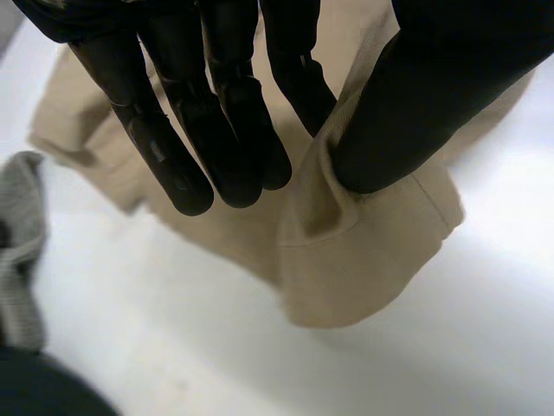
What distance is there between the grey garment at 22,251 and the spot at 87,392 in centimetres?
14.5
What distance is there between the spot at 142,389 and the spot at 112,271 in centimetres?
9.4
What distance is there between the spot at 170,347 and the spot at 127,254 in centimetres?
8.6
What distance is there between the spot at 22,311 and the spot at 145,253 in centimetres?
12.2
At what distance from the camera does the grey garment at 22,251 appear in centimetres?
30.0
